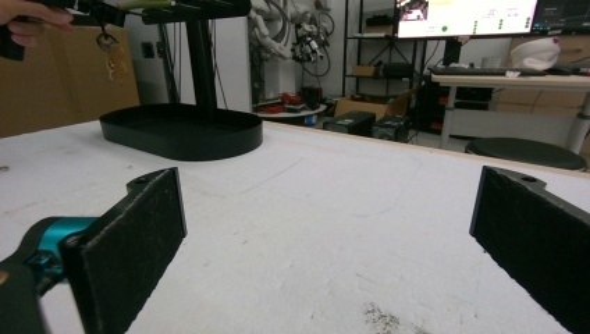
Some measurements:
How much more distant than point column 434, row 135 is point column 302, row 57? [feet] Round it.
2 ft
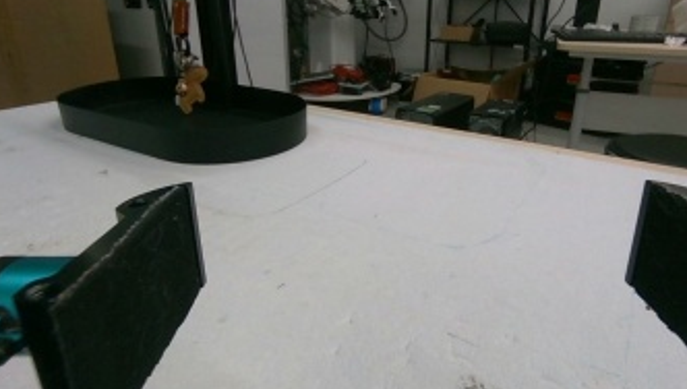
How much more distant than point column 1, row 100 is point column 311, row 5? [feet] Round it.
5 ft
